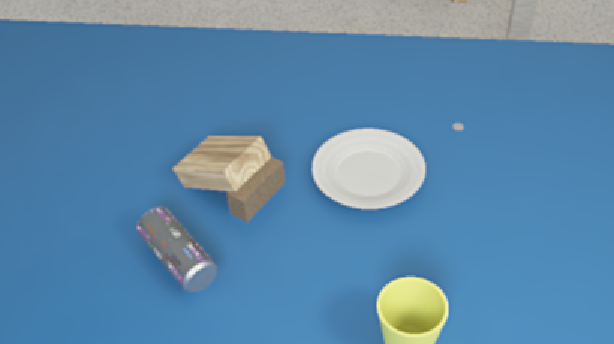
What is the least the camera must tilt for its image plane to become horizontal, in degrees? 45 degrees
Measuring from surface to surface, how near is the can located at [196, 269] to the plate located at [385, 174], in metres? 0.20 m
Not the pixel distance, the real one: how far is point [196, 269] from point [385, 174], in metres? 0.34 m
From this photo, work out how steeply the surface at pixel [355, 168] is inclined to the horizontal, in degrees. 0 degrees
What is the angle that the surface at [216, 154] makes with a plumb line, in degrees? 64 degrees
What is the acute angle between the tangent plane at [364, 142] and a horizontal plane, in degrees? 22 degrees
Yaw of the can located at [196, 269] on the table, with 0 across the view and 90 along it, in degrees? 52 degrees
